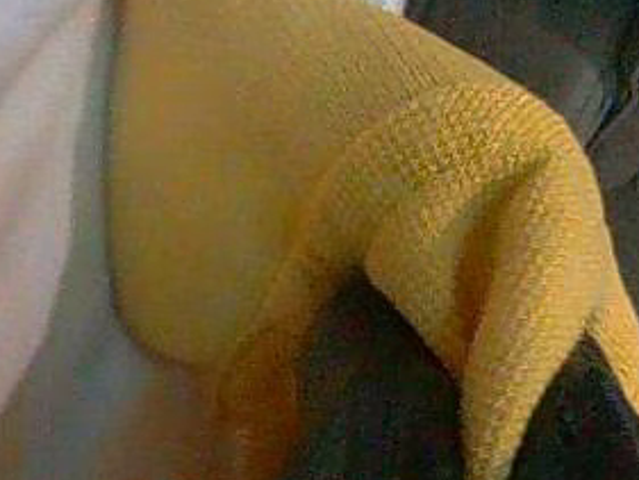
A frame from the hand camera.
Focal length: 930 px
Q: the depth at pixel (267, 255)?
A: 9.3 cm
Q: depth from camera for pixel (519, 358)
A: 6.5 cm
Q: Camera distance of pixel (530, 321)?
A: 6.6 cm
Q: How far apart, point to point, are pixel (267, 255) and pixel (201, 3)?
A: 2.7 cm
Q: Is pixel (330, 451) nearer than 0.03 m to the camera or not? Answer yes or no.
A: no
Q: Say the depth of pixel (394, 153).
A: 7.5 cm
